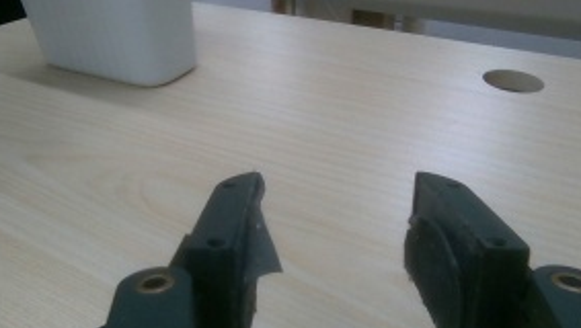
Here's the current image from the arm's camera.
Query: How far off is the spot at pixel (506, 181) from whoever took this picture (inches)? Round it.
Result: Around 10 in.
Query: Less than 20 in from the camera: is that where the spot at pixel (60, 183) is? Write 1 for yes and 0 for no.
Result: 1
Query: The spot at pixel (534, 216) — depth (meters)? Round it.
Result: Maybe 0.24 m.
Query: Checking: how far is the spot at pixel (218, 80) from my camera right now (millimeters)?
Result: Approximately 384 mm.
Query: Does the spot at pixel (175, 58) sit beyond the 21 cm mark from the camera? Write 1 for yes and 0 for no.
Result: 1
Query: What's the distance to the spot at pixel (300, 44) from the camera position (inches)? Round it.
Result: Close to 18 in.
